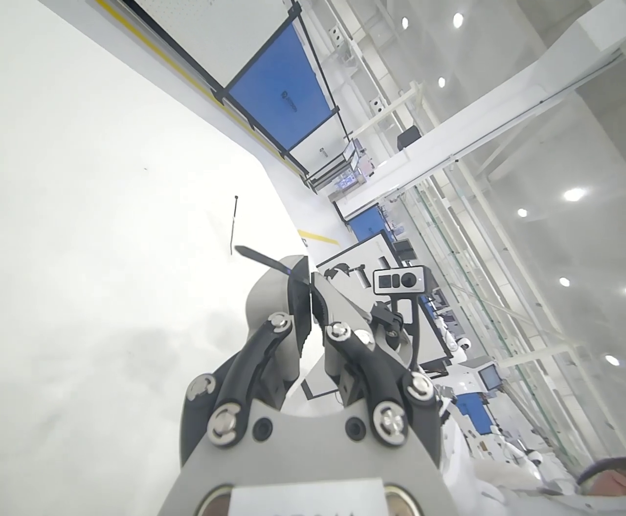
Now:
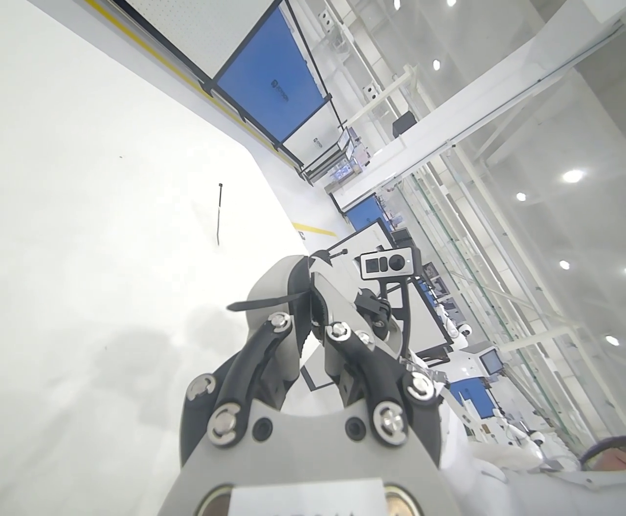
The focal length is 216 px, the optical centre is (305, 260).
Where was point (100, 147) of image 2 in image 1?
[126, 158]
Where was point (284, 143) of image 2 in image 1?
[291, 152]
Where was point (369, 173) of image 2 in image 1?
[373, 184]
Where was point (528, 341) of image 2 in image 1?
[527, 358]
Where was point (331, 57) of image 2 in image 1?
[340, 70]
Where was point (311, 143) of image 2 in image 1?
[317, 152]
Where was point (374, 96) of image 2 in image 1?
[380, 109]
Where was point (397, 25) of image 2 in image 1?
[405, 43]
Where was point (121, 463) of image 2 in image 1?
[136, 459]
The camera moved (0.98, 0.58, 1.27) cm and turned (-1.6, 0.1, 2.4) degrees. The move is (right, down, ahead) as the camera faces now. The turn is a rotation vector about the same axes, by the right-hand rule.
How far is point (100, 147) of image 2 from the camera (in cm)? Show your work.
In image 1: (126, 158)
Lens distortion: small
Corrected for the turn = (126, 158) rotated by (1.6, -0.1, -2.4) degrees = (119, 158)
Shift in x = 119 - 100 = 19 px
Pixels from centre = 119 - 305 = -186 px
Depth = (focal length * move right - pixels from centre * move ahead) / shift = (216 * 0.98 - (-186) * 1.27) / 19 = (211.68 - (-236.22)) / 19 = 447.9 / 19 = 23.6 cm
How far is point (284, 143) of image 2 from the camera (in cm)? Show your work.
In image 1: (291, 152)
Lens distortion: small
Corrected for the turn = (291, 152) rotated by (1.6, -0.1, -2.4) degrees = (286, 145)
Shift in x = 286 - 284 = 2 px, too small to triangulate
Estimated depth ~ 259.6 cm
